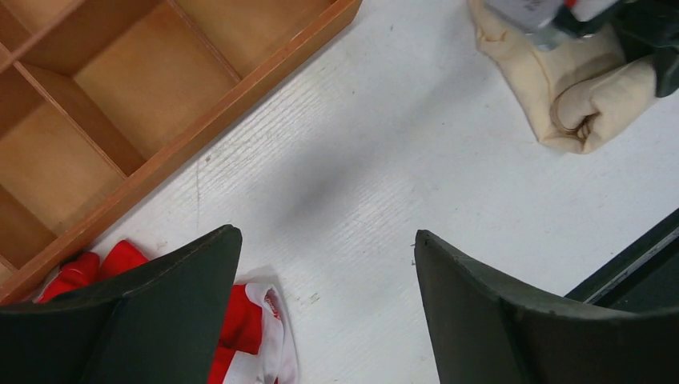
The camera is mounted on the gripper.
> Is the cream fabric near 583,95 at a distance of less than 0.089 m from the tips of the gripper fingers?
no
